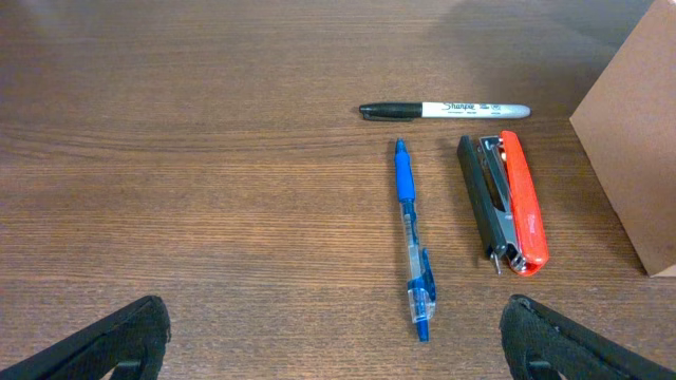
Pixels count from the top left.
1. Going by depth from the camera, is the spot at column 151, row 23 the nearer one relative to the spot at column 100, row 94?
No
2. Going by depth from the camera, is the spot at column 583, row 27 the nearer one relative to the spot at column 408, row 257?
No
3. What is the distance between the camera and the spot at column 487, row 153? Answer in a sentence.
The spot at column 487, row 153 sits 23.7 centimetres from the camera.
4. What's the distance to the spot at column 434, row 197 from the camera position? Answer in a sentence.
As far as I can tell, the spot at column 434, row 197 is 24.2 centimetres from the camera.
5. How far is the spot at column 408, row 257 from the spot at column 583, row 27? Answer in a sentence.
The estimated distance from the spot at column 583, row 27 to the spot at column 408, row 257 is 32.1 centimetres.
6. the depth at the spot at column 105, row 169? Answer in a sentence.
The distance between the lens and the spot at column 105, row 169 is 26.9 centimetres.
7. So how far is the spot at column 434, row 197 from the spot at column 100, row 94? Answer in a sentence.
Between the spot at column 434, row 197 and the spot at column 100, row 94, the distance is 31.7 centimetres.
